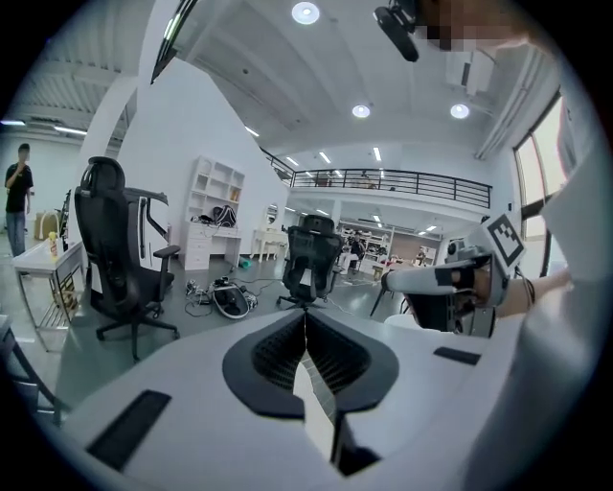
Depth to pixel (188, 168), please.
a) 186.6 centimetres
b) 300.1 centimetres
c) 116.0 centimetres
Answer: a
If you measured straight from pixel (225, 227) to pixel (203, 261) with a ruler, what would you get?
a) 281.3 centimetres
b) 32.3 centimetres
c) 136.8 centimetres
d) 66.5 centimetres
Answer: d
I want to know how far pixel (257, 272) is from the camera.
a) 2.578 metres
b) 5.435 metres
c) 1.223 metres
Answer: a
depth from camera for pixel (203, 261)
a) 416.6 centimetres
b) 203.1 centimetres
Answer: b
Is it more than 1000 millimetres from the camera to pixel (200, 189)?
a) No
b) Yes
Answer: b
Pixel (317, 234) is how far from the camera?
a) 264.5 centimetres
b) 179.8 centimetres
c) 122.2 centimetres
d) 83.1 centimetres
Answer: c
